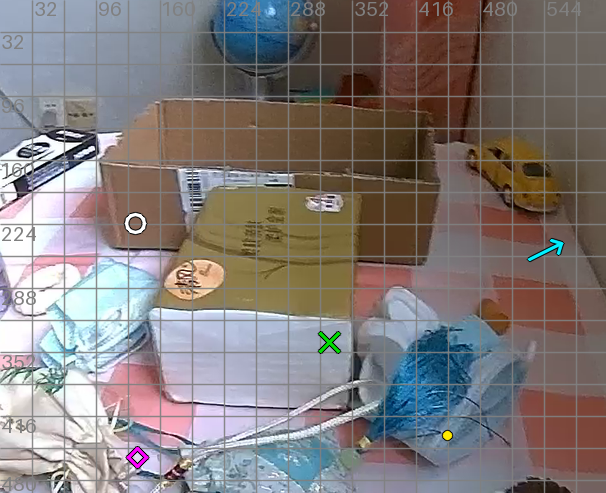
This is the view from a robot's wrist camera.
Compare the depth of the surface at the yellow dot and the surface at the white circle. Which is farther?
surface at the white circle
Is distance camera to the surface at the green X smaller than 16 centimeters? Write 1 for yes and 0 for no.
0
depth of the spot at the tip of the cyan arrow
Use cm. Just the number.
45.8
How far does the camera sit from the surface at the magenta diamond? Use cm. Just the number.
27.9
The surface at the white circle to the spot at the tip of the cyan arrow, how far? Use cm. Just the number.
32.1
